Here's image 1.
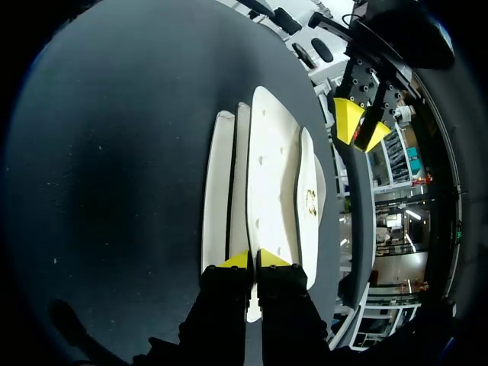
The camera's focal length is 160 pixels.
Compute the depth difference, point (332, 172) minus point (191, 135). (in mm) 266 mm
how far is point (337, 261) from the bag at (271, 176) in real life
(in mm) 390 mm
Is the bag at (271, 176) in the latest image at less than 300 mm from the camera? yep
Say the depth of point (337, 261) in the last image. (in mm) 372 mm
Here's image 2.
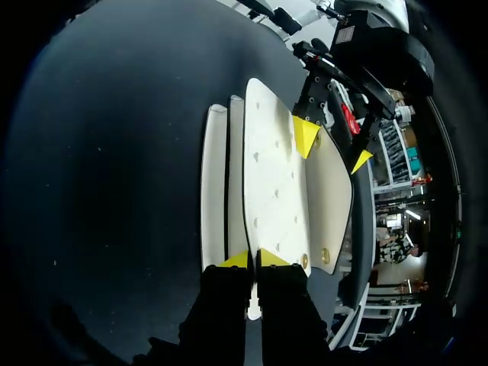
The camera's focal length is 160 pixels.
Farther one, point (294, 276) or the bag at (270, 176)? the bag at (270, 176)
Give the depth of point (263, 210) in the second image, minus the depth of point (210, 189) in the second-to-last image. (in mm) -21 mm
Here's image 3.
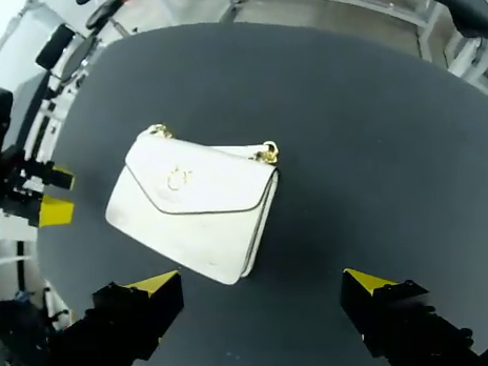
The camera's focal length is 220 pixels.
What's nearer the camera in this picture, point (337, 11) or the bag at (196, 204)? the bag at (196, 204)
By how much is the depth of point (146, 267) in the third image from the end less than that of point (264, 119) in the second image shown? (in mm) 42 mm
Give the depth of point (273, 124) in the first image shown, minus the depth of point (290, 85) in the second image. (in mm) -198 mm
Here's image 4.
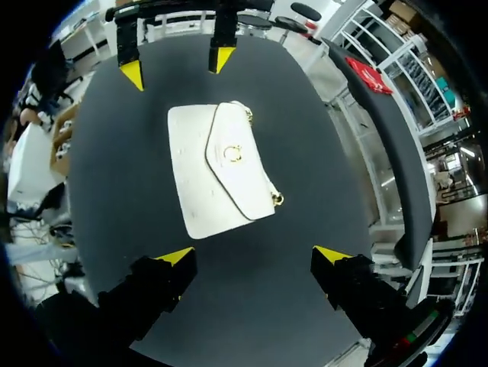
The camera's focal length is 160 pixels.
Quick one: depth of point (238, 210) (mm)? 215 mm
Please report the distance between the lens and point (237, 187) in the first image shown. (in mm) 112 mm
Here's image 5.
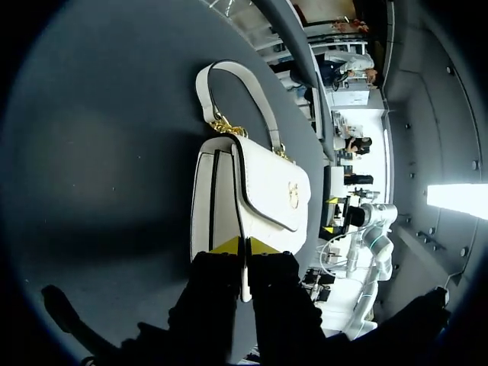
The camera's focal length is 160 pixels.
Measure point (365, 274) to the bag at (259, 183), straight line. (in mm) 5538 mm
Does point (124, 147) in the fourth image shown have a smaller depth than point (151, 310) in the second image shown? nope
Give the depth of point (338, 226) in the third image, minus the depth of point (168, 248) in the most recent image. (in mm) 126 mm
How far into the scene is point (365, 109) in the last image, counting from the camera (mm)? 3819 mm
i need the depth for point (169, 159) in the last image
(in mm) 119 mm
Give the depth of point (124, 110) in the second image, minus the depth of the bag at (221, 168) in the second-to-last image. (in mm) -116 mm
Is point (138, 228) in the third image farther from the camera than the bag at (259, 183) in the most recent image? yep
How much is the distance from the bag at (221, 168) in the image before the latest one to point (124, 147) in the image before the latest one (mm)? 210 mm
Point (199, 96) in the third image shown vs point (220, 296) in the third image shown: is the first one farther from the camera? yep
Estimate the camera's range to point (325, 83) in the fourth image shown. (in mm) 1669 mm
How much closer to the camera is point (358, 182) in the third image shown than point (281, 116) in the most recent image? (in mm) 64 mm
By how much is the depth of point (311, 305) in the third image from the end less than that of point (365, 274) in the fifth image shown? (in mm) 2977 mm
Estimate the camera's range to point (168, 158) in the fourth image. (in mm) 253 mm
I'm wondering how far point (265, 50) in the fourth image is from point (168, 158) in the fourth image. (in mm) 480 mm
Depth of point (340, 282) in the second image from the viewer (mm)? 857 mm
